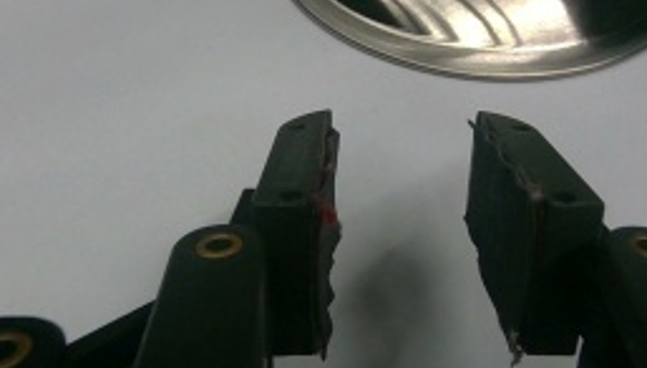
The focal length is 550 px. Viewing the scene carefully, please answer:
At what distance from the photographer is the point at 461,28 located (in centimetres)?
15.5

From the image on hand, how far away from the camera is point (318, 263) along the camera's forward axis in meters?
0.07

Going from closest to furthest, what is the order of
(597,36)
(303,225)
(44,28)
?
(303,225)
(597,36)
(44,28)

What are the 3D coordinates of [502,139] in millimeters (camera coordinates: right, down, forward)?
(26, -6, 79)

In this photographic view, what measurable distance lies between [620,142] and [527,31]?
0.137 feet

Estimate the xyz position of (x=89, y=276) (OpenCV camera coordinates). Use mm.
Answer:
(-51, 20, 124)

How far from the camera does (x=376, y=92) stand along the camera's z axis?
0.15 meters

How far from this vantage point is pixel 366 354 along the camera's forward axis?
0.11 meters

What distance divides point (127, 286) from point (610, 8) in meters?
0.15

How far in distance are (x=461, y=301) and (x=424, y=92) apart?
6.0 centimetres

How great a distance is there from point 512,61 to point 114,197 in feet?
0.36

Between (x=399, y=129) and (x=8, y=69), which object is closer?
(x=399, y=129)

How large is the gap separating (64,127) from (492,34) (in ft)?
0.40

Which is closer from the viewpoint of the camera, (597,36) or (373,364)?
(373,364)

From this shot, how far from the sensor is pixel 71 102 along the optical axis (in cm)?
15.4

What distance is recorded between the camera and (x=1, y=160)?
14.4cm

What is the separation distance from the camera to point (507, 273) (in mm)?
73

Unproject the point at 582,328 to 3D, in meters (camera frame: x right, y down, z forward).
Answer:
(0.031, 0.017, 0.065)

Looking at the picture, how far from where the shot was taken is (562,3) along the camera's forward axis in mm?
157

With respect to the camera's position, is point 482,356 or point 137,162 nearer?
point 482,356

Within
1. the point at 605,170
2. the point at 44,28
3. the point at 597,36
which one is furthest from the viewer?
the point at 44,28

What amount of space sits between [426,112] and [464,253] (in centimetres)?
4.2

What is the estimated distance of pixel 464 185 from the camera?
13.0cm
